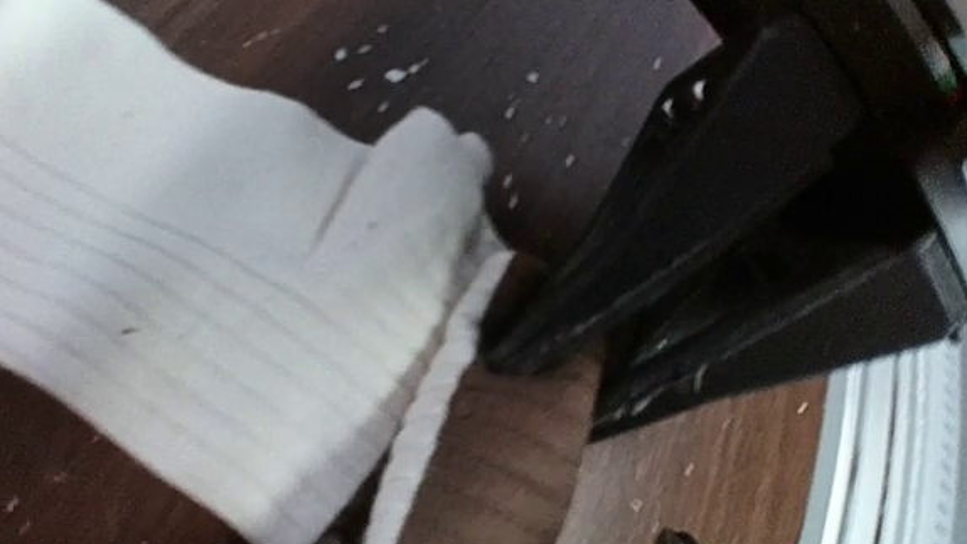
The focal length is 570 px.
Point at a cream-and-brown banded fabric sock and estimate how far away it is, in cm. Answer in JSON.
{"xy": [479, 475], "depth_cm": 8.8}
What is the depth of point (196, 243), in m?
0.099
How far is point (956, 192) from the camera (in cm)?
6.9
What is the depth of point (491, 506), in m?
0.086
